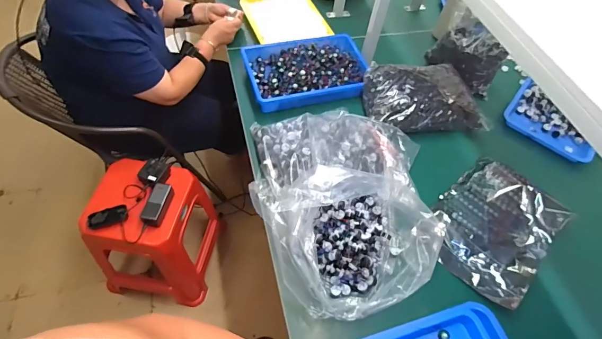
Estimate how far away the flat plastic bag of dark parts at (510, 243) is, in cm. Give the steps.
Endpoints: (439, 195), (541, 263)
Real size ≈ 29.3 cm
Size in the image = √((541 - 439)² + (263 - 195)²) = 123 px
Focal length ≈ 350 px
Distance from the camera = focal length · real size / size in the image = 350 · 29.3 / 123 = 83.4 cm
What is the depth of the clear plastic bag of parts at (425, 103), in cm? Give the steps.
Endpoints: (361, 98), (474, 99)
Real size ≈ 32.3 cm
Size in the image = √((474 - 361)² + (99 - 98)²) = 113 px
Distance from the camera = focal length · real size / size in the image = 350 · 32.3 / 113 = 100.0 cm
